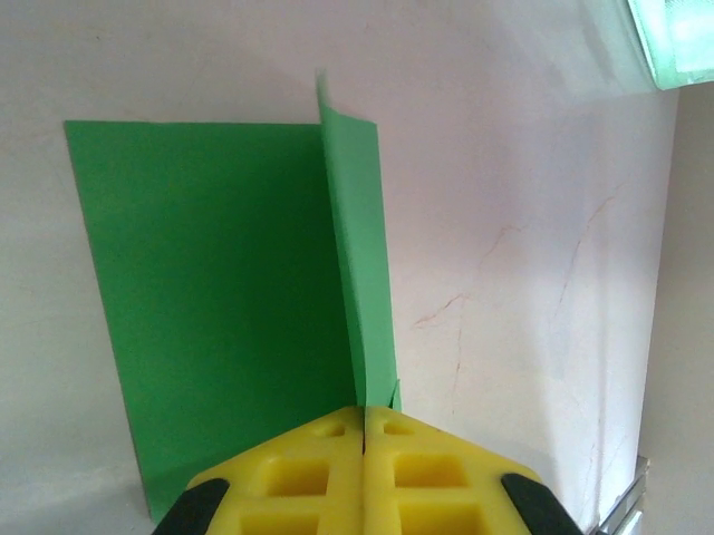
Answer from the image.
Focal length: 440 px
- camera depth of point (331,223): 14.6 cm
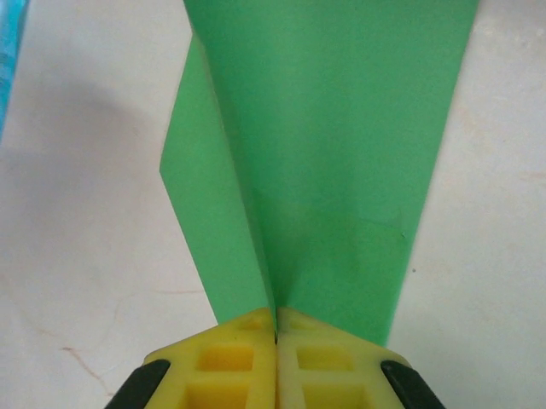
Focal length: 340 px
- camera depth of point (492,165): 8.2 cm
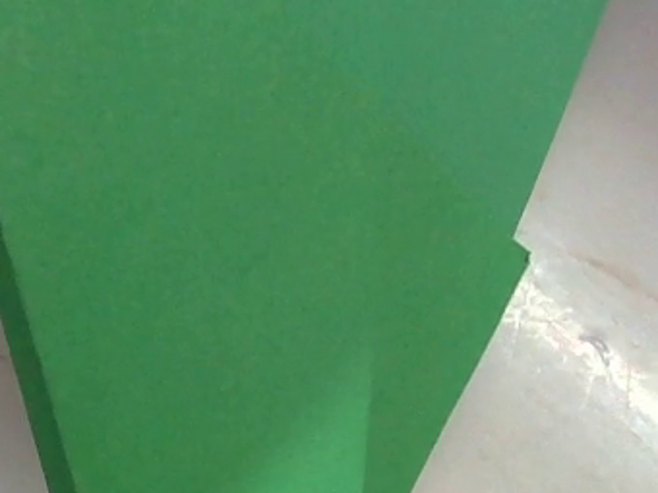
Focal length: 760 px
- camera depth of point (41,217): 7.9 cm
